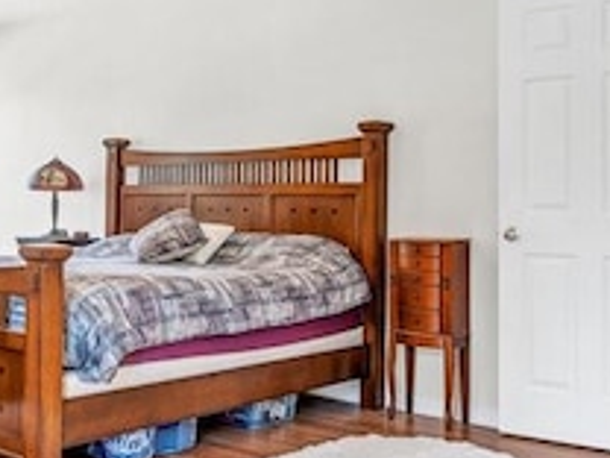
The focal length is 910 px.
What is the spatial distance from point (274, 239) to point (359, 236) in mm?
469

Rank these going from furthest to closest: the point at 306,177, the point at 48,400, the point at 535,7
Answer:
the point at 306,177 > the point at 535,7 > the point at 48,400

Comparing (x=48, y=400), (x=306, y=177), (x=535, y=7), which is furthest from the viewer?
(x=306, y=177)

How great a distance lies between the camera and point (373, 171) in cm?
517

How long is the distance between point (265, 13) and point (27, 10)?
2.12 meters

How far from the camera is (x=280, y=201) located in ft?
18.2

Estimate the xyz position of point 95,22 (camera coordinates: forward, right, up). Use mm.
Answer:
(6618, -1577, 1552)

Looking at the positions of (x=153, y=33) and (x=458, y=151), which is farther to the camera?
(x=153, y=33)

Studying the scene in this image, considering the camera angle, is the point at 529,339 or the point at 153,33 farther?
the point at 153,33

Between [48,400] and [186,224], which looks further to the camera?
[186,224]

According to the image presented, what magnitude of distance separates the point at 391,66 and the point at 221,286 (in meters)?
1.80

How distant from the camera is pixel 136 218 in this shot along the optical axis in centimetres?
624

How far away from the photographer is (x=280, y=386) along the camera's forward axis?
178 inches

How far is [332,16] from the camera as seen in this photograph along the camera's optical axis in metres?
5.46

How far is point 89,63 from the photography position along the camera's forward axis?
21.8ft

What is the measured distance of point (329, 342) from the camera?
191 inches

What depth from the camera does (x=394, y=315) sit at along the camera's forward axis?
196 inches

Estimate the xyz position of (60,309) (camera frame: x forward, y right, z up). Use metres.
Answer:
(3.27, -0.91, -0.30)

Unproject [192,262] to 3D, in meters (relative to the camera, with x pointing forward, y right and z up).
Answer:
(4.97, -0.63, -0.18)

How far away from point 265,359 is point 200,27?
2601mm

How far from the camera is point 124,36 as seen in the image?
6436 millimetres

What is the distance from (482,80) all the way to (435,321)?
1266 mm

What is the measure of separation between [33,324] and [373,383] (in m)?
2.39
